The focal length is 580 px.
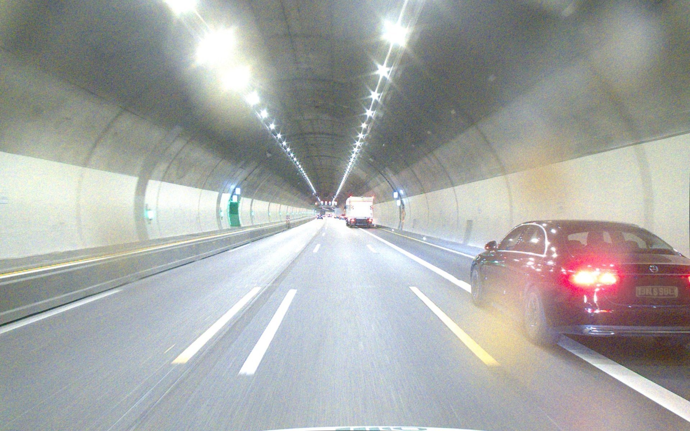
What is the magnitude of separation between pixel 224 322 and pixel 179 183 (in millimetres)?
29484

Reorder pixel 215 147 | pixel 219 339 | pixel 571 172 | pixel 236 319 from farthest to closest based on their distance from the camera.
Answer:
pixel 215 147 → pixel 571 172 → pixel 236 319 → pixel 219 339

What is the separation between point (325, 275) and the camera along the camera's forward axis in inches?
566

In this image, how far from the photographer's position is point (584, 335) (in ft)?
18.8

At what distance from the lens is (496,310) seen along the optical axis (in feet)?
29.9

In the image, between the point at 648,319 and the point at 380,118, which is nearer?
the point at 648,319

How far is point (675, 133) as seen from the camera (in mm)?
11393

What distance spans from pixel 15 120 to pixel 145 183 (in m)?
13.0

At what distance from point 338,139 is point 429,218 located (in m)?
13.0

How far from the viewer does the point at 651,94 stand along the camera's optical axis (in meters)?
11.6

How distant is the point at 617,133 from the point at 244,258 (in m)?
11.9

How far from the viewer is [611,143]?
548 inches

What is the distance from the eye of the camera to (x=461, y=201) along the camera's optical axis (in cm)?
3179

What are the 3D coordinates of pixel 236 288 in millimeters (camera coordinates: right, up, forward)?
(-2310, -1467, 11720)

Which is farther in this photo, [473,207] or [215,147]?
[215,147]

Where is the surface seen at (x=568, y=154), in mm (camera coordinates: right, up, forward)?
(6203, 1552, 16546)

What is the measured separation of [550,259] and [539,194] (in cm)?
1352

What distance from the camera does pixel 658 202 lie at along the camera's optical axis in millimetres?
12476

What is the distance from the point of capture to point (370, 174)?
68.9 metres

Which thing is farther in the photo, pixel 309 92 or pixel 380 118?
pixel 380 118

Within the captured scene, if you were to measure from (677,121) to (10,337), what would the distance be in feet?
37.9

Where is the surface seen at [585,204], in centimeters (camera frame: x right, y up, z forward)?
(654, 20, 1612)

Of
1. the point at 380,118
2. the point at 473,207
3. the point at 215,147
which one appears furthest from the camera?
the point at 215,147
